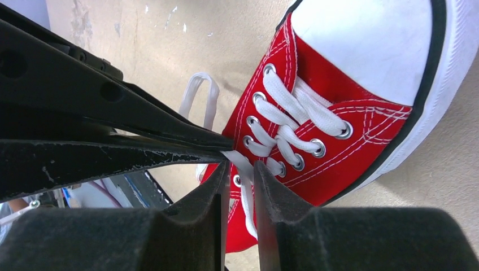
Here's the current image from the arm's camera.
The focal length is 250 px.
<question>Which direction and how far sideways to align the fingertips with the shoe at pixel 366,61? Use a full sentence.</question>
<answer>Compared with the fingertips, the shoe at pixel 366,61 sits off to the side by 49 mm to the right.</answer>
